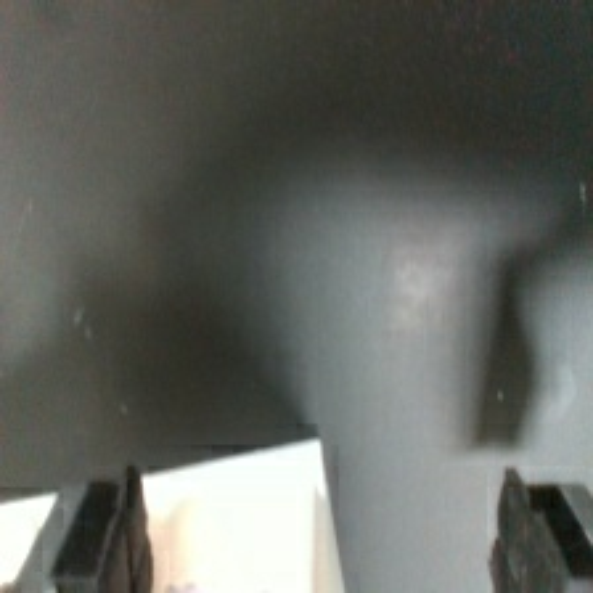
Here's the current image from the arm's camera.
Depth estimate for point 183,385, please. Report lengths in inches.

Point 183,385 sits about 3.7 in away.

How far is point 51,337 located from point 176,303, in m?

I get 0.030 m.

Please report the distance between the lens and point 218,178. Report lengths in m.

Maybe 0.078 m.

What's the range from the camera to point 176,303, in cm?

It's about 8.7 cm away.

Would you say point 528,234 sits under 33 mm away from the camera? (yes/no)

no

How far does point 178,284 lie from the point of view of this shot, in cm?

About 8.6 cm from the camera.

